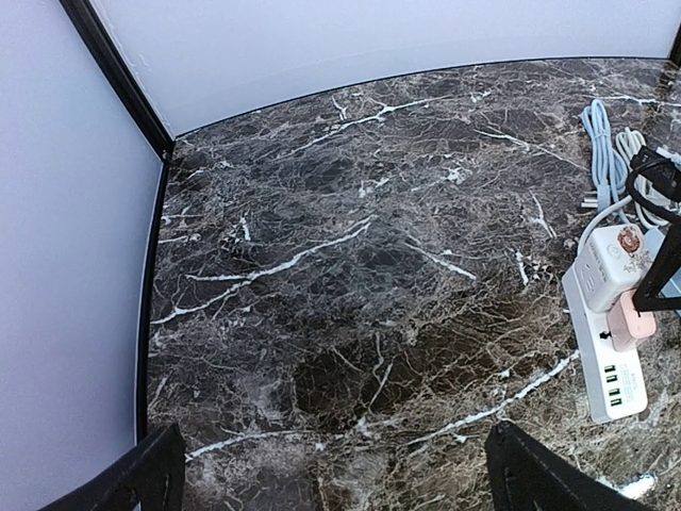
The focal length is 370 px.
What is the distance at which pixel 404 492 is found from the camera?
0.26 metres

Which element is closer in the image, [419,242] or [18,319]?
[18,319]

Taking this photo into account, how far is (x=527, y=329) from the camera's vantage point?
12.31 inches

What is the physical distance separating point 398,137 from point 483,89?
18.5 centimetres

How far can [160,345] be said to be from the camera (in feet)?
1.24

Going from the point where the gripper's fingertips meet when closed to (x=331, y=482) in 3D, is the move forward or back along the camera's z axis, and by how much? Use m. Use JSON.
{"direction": "forward", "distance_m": 0.183}

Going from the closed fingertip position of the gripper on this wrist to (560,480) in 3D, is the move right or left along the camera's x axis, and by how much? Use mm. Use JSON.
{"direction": "right", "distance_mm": 46}

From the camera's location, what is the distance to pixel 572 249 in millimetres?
343

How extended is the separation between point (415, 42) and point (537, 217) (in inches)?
14.29

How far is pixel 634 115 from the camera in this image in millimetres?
430

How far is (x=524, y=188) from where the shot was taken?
0.40 m

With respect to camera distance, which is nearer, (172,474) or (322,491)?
(172,474)

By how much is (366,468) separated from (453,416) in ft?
0.29

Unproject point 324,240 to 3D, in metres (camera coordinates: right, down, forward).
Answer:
(-0.008, -0.019, 0.408)

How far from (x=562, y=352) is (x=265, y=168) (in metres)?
0.42

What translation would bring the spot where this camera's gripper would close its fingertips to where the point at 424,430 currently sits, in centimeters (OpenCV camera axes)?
(7.8, 9.7, 19.4)

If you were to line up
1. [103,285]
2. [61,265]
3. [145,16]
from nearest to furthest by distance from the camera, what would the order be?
[61,265] → [103,285] → [145,16]

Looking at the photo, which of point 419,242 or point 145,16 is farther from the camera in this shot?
point 145,16

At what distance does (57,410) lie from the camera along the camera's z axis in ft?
0.86

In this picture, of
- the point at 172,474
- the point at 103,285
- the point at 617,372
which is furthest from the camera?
the point at 103,285

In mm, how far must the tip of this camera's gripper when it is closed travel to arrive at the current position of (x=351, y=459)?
228

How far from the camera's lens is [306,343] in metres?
0.35

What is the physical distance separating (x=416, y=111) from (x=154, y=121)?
0.44 m

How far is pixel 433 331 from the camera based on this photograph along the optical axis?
33.1 centimetres

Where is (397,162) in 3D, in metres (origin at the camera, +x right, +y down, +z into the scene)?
(0.084, -0.120, 0.450)

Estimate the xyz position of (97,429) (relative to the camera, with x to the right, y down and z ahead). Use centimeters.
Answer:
(-25.0, 18.4, 30.4)

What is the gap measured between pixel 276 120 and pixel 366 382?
16.36 inches
